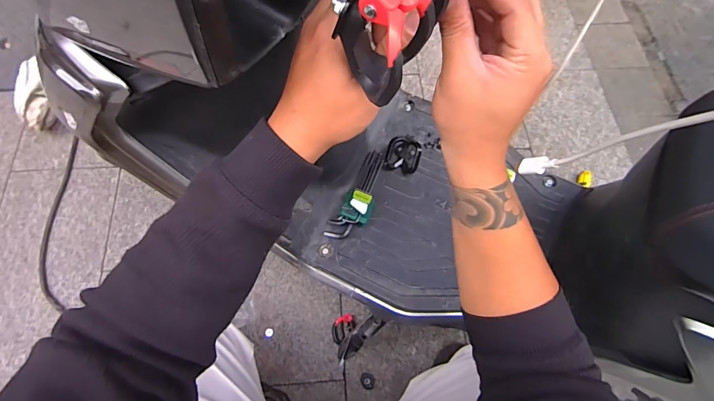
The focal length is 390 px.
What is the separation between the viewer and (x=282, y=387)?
2.970 ft

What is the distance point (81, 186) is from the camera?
42.37 inches

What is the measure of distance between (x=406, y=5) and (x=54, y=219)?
3.887 ft

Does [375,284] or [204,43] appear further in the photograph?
[375,284]

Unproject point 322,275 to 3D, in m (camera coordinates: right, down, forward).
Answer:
(-0.058, 0.127, 0.660)

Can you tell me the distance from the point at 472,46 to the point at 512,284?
206mm

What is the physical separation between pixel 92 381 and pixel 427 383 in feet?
1.331

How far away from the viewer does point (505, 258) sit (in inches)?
13.54

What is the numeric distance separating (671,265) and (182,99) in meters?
0.554

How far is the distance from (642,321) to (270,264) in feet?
2.612

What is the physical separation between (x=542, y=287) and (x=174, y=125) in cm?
46.1

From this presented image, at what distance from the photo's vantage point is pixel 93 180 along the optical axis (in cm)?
107.7

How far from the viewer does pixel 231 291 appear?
1.153 feet

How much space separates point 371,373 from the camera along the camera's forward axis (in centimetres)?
92.4

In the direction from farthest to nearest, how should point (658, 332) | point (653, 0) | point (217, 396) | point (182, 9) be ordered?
point (653, 0) > point (217, 396) > point (658, 332) > point (182, 9)

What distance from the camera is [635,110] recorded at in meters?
1.260

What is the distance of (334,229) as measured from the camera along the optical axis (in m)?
0.690

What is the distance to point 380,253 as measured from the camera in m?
0.667

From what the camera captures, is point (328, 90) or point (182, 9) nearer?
point (182, 9)

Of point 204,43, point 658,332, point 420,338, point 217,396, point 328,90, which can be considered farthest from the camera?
point 420,338

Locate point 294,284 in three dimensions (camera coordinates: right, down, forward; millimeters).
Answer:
(-161, 216, 998)

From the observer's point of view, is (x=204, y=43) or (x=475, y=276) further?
(x=475, y=276)

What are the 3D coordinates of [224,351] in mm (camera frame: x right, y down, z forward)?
(-226, 256, 661)
